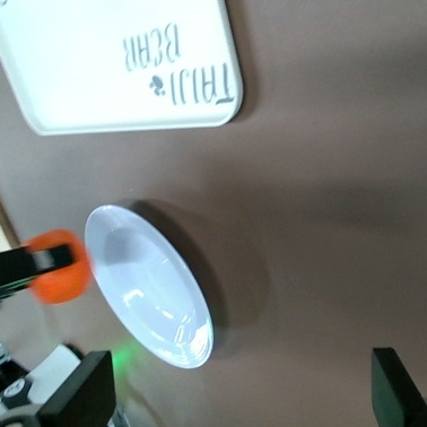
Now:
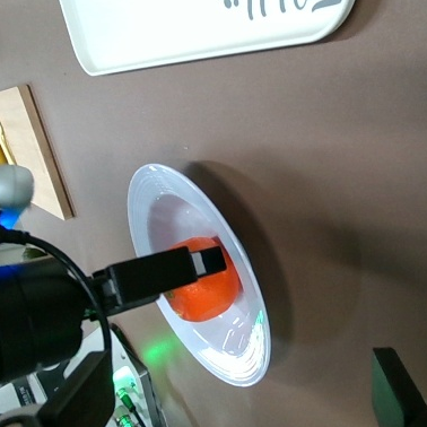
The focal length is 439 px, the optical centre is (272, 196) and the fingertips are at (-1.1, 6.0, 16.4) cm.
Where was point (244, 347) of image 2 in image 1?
[193, 337]
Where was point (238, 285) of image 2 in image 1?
[184, 289]
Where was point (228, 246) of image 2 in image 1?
[171, 260]
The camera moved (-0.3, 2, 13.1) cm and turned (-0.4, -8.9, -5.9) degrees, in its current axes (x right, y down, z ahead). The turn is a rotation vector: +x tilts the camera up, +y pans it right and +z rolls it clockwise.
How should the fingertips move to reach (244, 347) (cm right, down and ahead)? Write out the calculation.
Same point in image 1: (193, 337)
Lens distortion: small
Corrected for the turn = (193, 337) rotated by (0.4, 8.9, 5.9) degrees = (248, 326)
Shift in y = 326 − 347 = -21 px
Pixels from centre = 326 − 196 = 130 px
Depth = (focal length × move down − pixels from centre × move ahead) ÷ shift = (439 × 2 − 130 × 13.1) ÷ (-21) = (878 − 1703) ÷ (-21) = -825 ÷ (-21) = 39.3 cm
Right of the camera ≈ -2.5 cm
Down from the camera ≈ 13.7 cm
From the fingertips = (right, down, depth) − fingertips = (-2.5, 13.7, 39.3) − (-1.1, 6.0, 16.4) = (-1.4, 7.7, 22.9) cm
Between the fingers? no
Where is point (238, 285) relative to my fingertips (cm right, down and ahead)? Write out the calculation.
Same point in image 1: (184, 289)
Lens distortion: small
Corrected for the turn = (184, 289) rotated by (0.4, 8.9, 5.9) degrees = (245, 278)
Shift in x = 245 − 238 = 7 px, too small to triangulate
Depth ≈ 38.0 cm
Right of the camera = (x − centre x) × depth ÷ focal length = (238 − 272) × 38.0 ÷ 439 = -2.9 cm
Down from the camera = (y − centre y) × depth ÷ focal length = (285 − 196) × 38.0 ÷ 439 = 7.7 cm
From the fingertips = (right, down, depth) − fingertips = (-2.9, 7.7, 38.0) − (-1.1, 6.0, 16.4) = (-1.8, 1.7, 21.6) cm
Between the fingers? no
